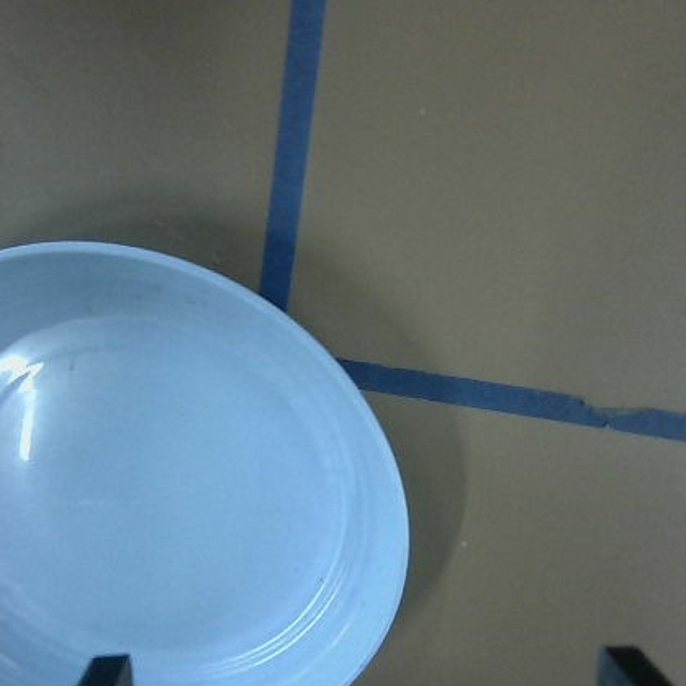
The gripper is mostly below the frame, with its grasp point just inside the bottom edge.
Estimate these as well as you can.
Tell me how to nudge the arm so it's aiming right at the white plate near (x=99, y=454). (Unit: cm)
8.5 centimeters left / 2.3 centimeters up
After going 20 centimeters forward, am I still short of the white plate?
no
